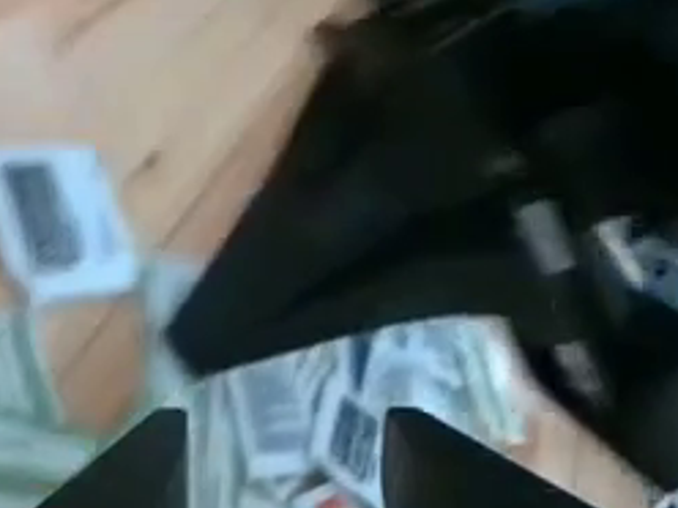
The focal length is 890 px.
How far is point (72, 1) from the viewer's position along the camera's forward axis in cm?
33.5

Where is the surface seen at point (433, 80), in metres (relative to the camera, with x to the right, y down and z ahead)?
(0.016, -0.030, 0.159)

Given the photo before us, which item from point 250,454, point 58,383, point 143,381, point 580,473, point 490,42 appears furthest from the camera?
point 580,473

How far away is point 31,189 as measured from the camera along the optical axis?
27.6cm

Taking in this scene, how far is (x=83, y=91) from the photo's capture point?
0.319 m

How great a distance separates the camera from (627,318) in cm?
20.6

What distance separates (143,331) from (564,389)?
0.136 metres

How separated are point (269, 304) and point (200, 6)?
0.870 feet

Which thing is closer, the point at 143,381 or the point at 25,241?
the point at 25,241

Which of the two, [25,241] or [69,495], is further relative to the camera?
[25,241]

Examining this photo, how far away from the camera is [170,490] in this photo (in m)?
0.081

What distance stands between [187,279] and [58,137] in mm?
70

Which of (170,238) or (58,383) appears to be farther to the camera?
(170,238)

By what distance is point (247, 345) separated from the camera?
18.7 centimetres

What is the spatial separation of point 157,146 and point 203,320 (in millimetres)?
175

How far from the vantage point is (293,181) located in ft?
0.611

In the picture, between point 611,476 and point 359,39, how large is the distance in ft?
1.639

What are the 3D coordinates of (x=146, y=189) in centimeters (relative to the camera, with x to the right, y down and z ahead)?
(-7.3, -2.4, 32.6)

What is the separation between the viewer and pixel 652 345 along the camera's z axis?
0.683 feet

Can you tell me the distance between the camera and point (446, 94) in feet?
0.527

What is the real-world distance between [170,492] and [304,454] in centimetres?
26.1

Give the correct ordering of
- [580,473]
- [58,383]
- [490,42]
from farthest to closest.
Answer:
[580,473] > [58,383] > [490,42]

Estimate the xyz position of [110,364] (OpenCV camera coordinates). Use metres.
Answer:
(-0.074, 0.036, 0.276)
